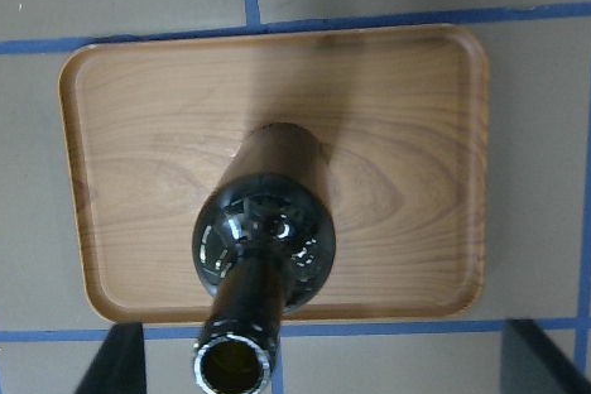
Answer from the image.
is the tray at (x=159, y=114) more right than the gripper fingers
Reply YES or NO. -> NO
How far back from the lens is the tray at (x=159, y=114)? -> Approx. 0.441 metres
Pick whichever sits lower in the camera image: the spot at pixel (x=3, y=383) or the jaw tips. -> The spot at pixel (x=3, y=383)
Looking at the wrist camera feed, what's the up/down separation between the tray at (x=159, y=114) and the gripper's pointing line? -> 0.034 metres up
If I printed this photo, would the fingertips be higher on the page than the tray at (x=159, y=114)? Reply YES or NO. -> NO
